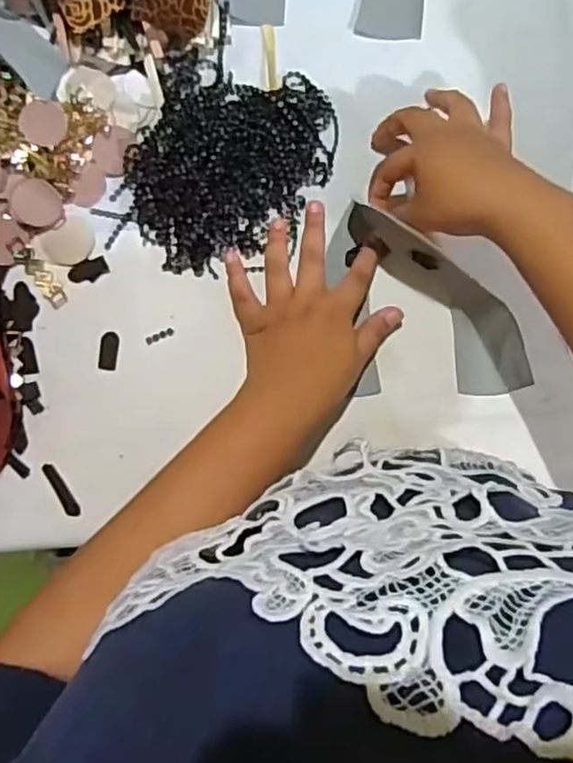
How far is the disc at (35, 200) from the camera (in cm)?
48.4
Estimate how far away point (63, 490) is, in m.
0.47
